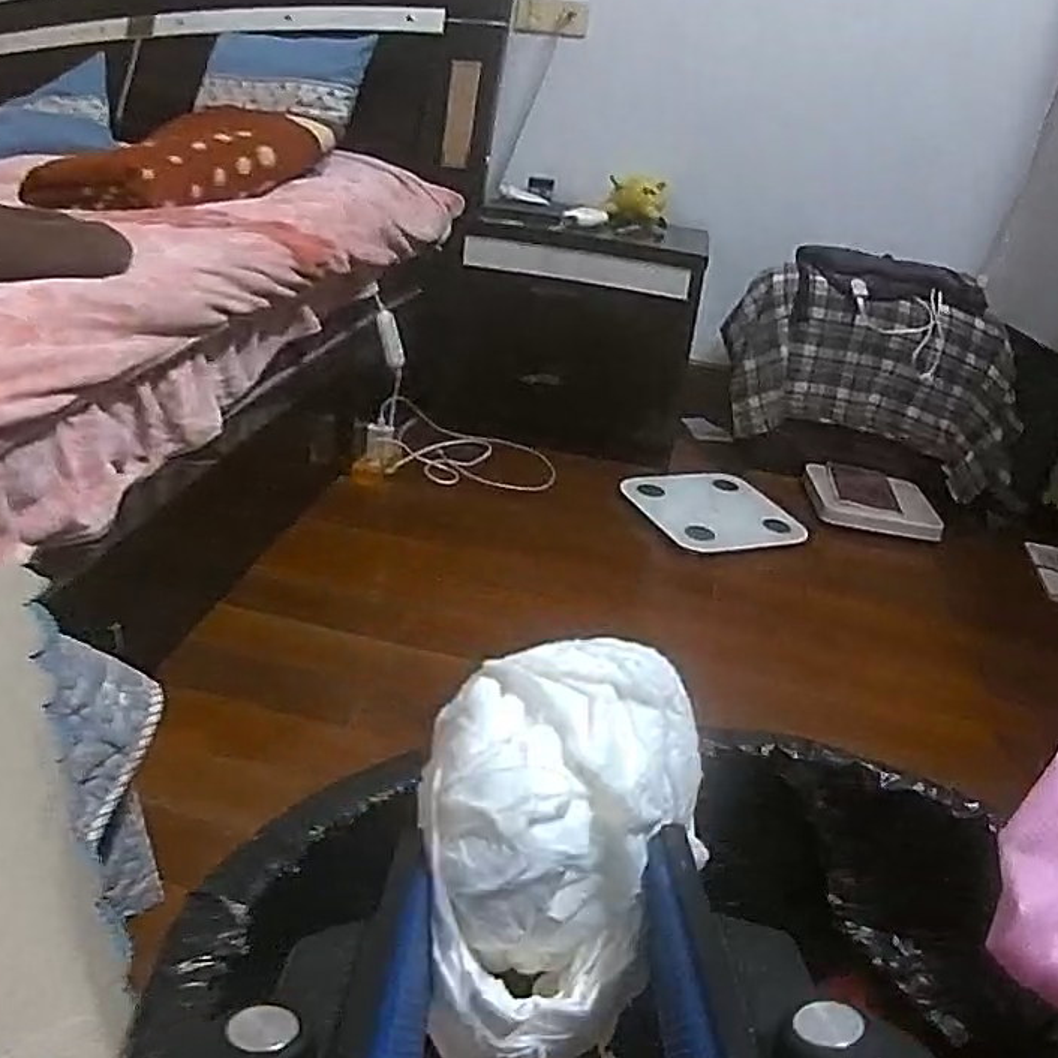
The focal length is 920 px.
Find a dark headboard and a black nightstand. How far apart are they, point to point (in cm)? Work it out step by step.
Dark headboard: at (429, 99), depth ≈ 183.1 cm
Black nightstand: at (561, 328), depth ≈ 175.7 cm
Offset in the image plane ≈ 66.5 cm
Depth offset = 183.1 − 175.7 = 7.4 cm
Distance = √(offset in the image plane² + depth offset²) = √(66.5² + 7.4²) = 66.9 cm
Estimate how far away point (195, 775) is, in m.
0.99
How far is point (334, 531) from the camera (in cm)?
150.5
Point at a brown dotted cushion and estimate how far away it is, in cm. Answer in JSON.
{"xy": [212, 153], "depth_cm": 143.5}
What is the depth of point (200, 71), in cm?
182.0
